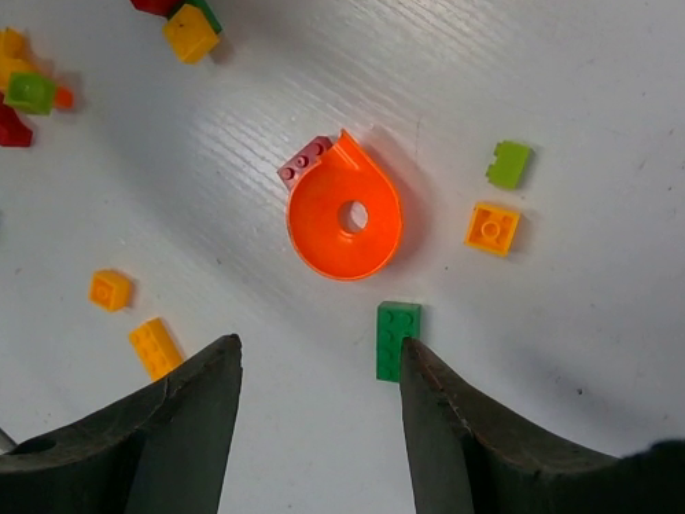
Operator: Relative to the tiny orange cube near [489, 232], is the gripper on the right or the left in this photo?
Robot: left
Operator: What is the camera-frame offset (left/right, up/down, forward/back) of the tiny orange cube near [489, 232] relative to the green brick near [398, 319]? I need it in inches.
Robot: 1.2 inches right, 1.3 inches up, 0.7 inches back
